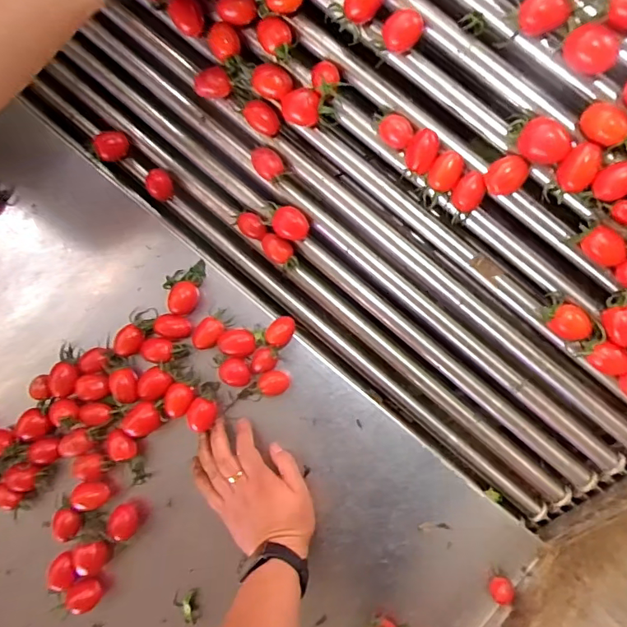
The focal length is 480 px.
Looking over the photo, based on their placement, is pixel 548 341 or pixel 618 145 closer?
pixel 618 145

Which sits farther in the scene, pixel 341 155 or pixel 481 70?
pixel 341 155

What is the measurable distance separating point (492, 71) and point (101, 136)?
390mm

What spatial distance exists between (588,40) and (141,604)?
0.629 m

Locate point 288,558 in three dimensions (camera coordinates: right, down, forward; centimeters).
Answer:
(-2.3, 22.1, 43.0)

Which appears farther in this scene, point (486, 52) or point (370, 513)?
point (370, 513)

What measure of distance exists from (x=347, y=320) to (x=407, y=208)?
132 millimetres

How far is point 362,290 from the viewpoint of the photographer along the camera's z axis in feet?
1.609

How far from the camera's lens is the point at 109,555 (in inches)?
19.07

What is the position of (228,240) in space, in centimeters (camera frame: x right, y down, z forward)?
(-9.2, -7.9, 51.5)

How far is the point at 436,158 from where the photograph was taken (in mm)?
403

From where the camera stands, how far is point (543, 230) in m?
0.403

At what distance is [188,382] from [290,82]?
30.0cm

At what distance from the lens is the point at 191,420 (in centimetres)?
46.6

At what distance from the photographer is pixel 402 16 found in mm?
371

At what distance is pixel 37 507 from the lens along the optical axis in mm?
483

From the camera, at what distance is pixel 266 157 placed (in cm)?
45.3

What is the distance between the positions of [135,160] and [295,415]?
323 millimetres

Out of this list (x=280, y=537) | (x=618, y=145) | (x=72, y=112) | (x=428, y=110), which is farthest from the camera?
(x=72, y=112)

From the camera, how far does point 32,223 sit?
50.1 centimetres

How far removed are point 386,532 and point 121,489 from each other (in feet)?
0.907

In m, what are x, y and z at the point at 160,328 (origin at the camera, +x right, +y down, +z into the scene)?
(-0.153, 0.015, 0.474)

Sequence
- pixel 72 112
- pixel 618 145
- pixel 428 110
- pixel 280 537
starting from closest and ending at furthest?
1. pixel 618 145
2. pixel 428 110
3. pixel 280 537
4. pixel 72 112
